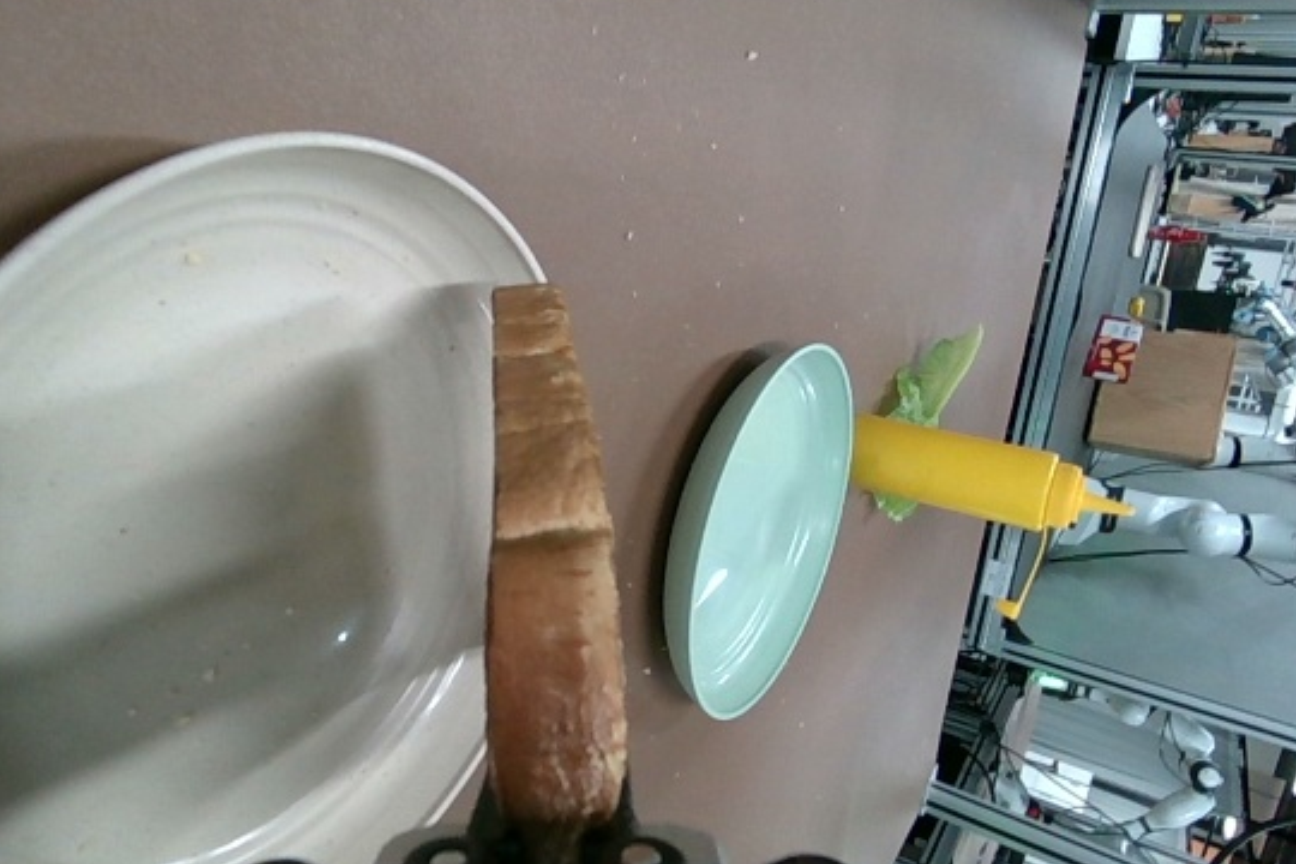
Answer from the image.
If the gripper picked up the slice, would it bring it closer to the camera or farther from the camera to place it at the plate at (133,642)?
Farther
Which lateral direction should the plate at (133,642) be displaced in so that it is horizontally centred in the frame, the camera remaining stationary?
Right
Which way, left or right, should the plate at (133,642) be dragged across the image to reach the slice?
Right
The gripper's maximum opening is 3 cm. Is the slice narrow enough to go between the fingers? Write 1 for yes and 0 for no.
1
